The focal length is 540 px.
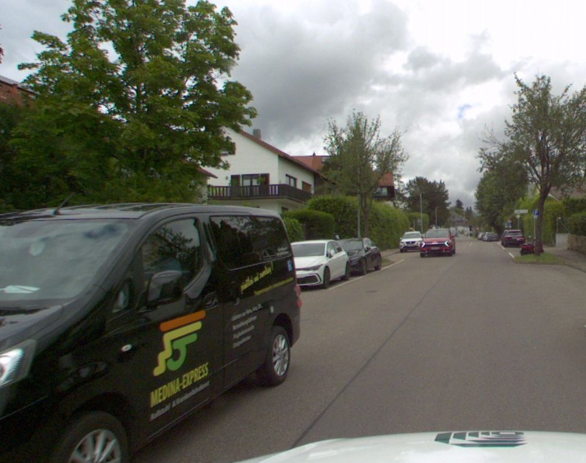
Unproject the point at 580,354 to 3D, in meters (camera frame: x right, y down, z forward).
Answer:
(3.37, 1.48, 5.86)

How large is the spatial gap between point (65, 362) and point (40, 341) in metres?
0.18

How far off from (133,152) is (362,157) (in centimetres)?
985

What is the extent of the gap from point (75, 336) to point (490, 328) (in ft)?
19.7

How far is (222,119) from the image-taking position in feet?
61.5

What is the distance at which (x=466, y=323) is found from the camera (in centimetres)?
853

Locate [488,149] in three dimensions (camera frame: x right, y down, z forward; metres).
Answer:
(9.81, -4.16, 26.34)

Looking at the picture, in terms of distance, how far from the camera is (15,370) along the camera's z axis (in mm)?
3717

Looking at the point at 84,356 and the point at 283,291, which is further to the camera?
the point at 283,291

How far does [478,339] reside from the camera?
7.21 meters

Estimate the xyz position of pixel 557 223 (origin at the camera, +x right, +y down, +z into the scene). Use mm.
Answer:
(19697, -533, 37696)

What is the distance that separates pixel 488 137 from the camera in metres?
26.2

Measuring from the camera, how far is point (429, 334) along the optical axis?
25.5 ft

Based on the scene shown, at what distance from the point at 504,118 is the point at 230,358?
26.2 metres

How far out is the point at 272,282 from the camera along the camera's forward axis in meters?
5.75

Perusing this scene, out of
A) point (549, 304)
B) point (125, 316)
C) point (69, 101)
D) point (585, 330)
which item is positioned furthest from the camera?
point (69, 101)

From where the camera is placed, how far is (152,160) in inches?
760

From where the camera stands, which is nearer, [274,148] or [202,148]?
[202,148]

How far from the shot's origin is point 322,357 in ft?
23.0

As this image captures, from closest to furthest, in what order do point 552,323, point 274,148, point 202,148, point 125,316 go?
point 125,316 < point 552,323 < point 202,148 < point 274,148

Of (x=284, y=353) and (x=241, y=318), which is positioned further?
(x=284, y=353)

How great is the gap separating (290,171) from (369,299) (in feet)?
120

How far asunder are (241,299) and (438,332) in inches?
156
